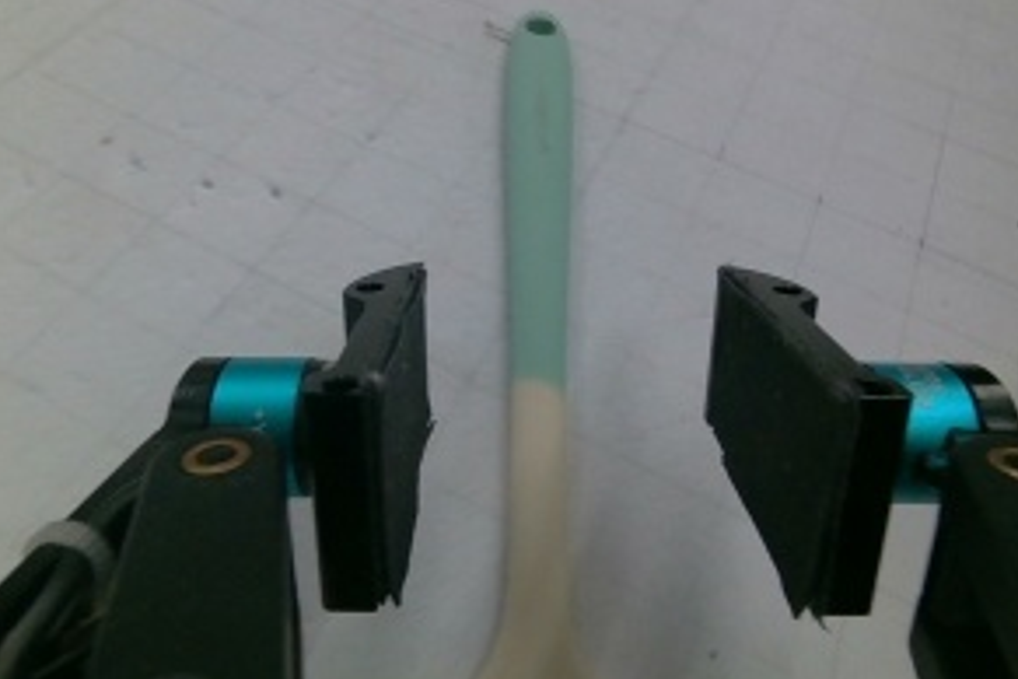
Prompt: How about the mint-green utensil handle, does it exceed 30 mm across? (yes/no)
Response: No

